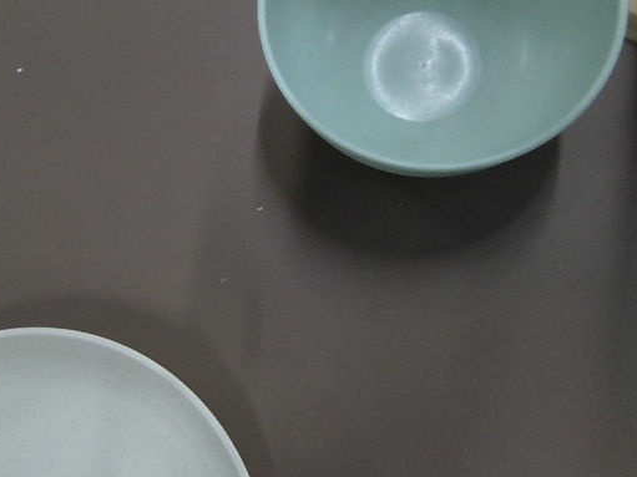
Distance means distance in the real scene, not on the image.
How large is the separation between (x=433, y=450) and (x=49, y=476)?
165 millimetres

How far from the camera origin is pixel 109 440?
244 mm

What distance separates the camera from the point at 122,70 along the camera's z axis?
0.28 metres

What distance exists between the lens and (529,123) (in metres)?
0.23

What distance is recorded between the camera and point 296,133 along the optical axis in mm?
268

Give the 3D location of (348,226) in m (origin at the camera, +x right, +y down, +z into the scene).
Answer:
(0.013, -0.005, 0.257)

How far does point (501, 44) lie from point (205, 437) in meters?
0.21

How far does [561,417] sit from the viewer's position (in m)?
0.23

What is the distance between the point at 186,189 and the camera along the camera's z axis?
0.874 feet

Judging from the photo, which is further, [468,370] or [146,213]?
[146,213]

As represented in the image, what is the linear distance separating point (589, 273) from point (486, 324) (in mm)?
48

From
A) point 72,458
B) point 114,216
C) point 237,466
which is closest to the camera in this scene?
point 237,466

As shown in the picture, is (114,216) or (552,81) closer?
(552,81)

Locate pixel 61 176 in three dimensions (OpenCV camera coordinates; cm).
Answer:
(-12.3, -3.0, 27.3)

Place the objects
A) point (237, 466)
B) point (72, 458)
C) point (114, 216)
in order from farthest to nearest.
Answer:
point (114, 216) → point (72, 458) → point (237, 466)

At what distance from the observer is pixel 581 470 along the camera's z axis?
0.754 feet

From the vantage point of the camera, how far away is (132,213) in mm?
266

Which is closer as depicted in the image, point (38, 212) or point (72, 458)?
point (72, 458)

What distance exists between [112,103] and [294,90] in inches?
4.30

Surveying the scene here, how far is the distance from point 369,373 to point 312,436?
0.04 metres

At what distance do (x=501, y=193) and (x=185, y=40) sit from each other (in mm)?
166

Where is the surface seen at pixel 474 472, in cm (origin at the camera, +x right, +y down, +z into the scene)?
(6.3, 9.5, 23.3)

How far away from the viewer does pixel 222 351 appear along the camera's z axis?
251mm
